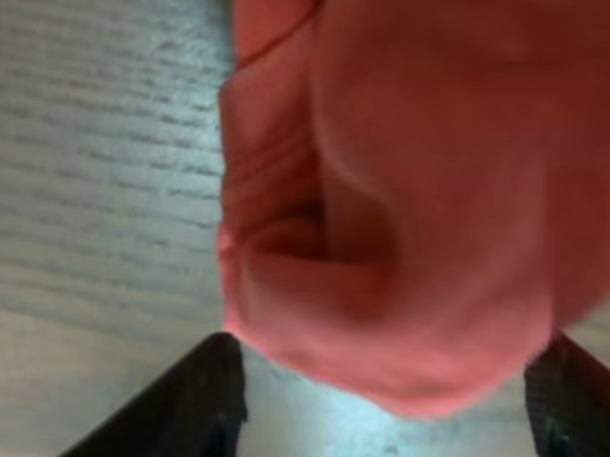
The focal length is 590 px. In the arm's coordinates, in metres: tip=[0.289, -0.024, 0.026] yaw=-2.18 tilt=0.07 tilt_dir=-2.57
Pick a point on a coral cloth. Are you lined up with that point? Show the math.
Coral cloth: pixel (591, 89)
Where the gripper would land: (378, 361)
Offset right in the picture ≈ 0.030 m
Offset up in the picture ≈ 0.045 m
Picture right, in the arm's axes = (cos(yaw), sin(yaw)) = (cos(-2.18), sin(-2.18)) = (-0.572, -0.820)
Picture up, in the arm's axes = (-sin(yaw), cos(yaw)) = (0.820, -0.572)
Move = offset right * picture right + offset up * picture up = 0.030 * (-0.572, -0.820) + 0.045 * (0.820, -0.572) = (0.020, -0.050) m
Goal = tip + move = (0.289, -0.024) + (0.020, -0.050) = (0.309, -0.074) m
Length of the move = sqrt(0.020^2 + (-0.050)^2) = 0.054 m
Lined up (within 0.02 m)? 0.054 >= 0.02, so no
